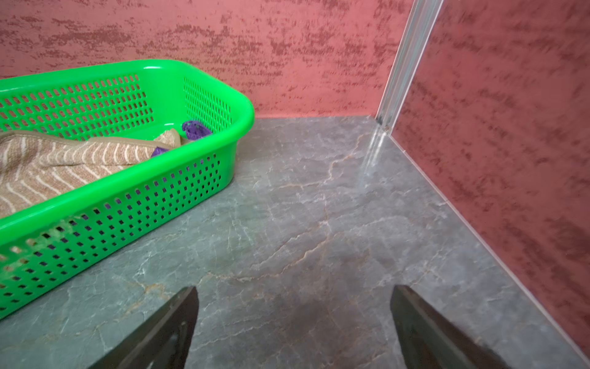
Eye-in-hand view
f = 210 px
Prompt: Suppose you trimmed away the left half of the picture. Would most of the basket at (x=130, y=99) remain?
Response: No

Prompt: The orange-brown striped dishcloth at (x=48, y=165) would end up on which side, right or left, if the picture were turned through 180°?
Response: Right

